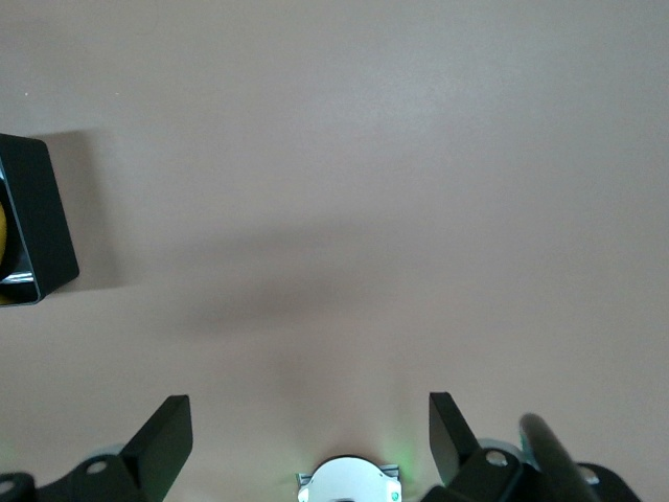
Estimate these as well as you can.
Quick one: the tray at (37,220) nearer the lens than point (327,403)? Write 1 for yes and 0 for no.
1
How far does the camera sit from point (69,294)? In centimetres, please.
Maybe 67.0 centimetres.
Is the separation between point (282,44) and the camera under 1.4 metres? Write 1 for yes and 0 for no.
1
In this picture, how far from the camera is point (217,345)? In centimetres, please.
Estimated at 67.9 centimetres.
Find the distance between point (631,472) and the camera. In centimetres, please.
It's roughly 69.8 centimetres from the lens.
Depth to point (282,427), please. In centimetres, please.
Somewhere near 71.0 centimetres.
